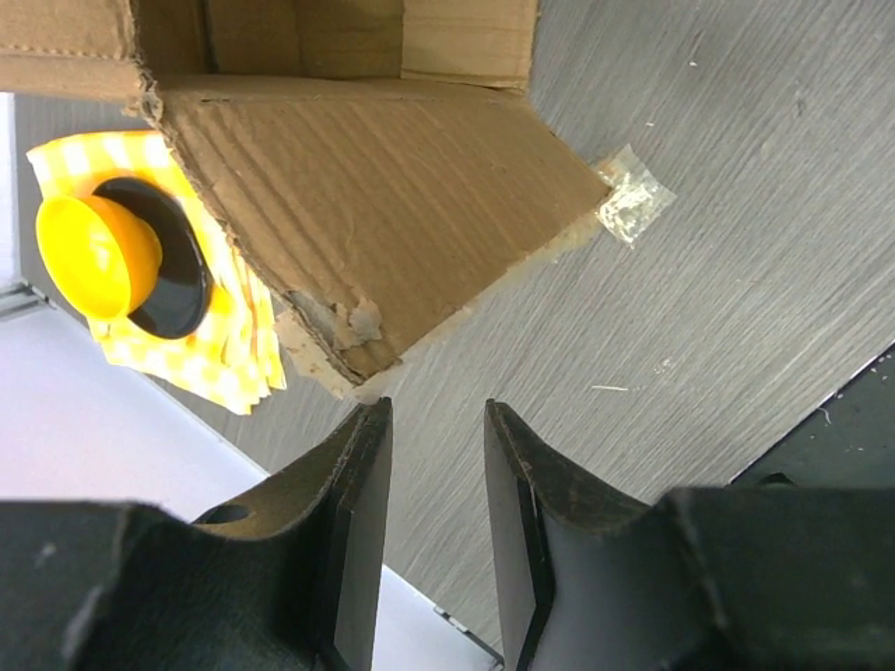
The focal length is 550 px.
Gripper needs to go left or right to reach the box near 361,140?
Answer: Pretty sure it's left.
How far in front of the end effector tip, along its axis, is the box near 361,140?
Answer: 5.6 centimetres ahead.
